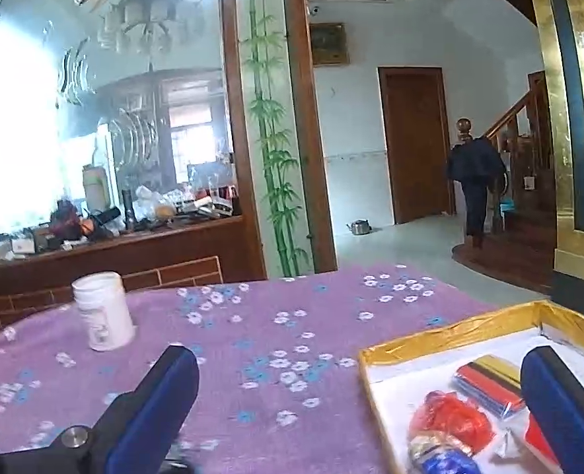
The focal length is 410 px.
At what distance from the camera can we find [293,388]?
0.42 m

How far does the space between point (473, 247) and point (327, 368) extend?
3.08 m

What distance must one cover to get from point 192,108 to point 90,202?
509mm

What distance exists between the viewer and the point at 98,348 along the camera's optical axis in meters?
0.58

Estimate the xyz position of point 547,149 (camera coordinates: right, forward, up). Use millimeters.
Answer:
(2241, 3023, 790)

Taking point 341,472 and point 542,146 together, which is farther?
point 542,146

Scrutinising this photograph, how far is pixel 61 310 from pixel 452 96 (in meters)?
5.27

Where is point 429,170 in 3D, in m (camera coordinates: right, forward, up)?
(1.773, 5.013, 0.869)

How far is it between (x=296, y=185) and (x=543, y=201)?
8.286 feet

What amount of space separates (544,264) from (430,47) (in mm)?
3655

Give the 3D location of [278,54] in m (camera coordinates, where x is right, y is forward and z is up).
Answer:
(-0.069, 1.408, 0.676)

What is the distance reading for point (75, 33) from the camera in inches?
49.18

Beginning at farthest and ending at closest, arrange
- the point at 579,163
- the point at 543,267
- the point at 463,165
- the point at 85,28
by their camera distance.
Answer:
the point at 463,165
the point at 543,267
the point at 579,163
the point at 85,28

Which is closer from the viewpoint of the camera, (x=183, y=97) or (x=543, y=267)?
(x=183, y=97)

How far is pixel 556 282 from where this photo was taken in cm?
200.9

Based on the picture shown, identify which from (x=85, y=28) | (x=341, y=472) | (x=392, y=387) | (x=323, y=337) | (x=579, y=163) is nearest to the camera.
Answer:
(x=341, y=472)

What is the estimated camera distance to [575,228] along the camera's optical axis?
182.5 centimetres

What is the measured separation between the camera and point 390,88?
15.680 ft

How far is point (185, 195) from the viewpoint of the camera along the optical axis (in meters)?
1.40

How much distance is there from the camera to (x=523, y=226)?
289.6cm

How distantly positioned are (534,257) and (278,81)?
84.43 inches

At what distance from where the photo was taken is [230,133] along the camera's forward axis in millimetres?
1309
